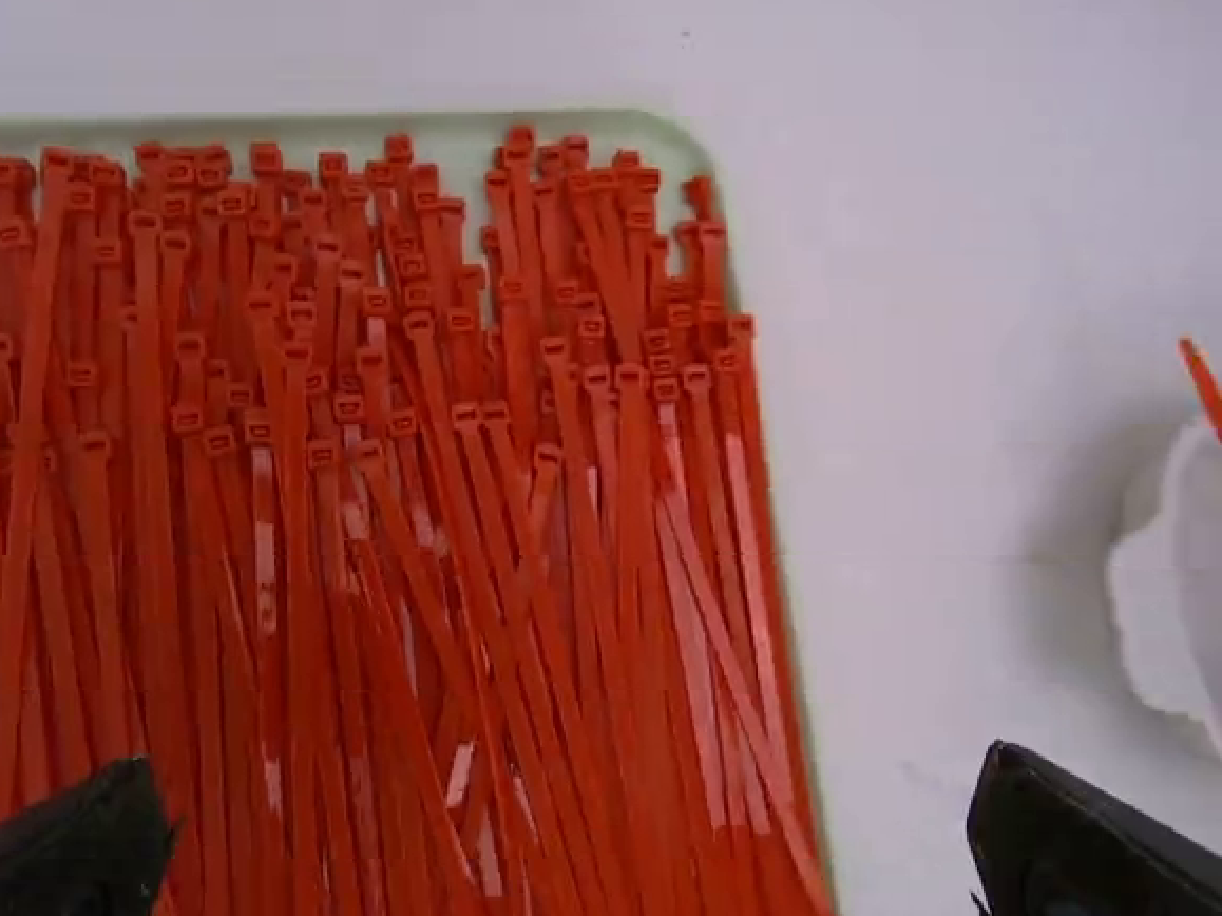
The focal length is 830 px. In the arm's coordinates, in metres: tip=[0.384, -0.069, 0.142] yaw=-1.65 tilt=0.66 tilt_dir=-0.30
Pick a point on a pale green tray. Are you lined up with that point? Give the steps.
Pale green tray: at (684, 140)
Where the gripper would land if lowered vertically: (479, 705)
Error right in the image ~ 0.072 m
Error up in the image ~ 0.197 m
Image right, in the arm's axes = (cos(yaw), sin(yaw)) = (cos(-1.65), sin(-1.65)) = (-0.079, -0.997)
Image up, in the arm's axes = (-sin(yaw), cos(yaw)) = (0.997, -0.079)
Move = error right * image right + error up * image up = 0.072 * (-0.079, -0.997) + 0.197 * (0.997, -0.079) = (0.191, -0.087) m
New position = tip + move = (0.384, -0.069) + (0.191, -0.087) = (0.575, -0.156) m
Length of the move = sqrt(0.191**2 + (-0.087)**2) = 0.210 m
Lined up (within 0.02 m)? 0.210 >= 0.02, so no
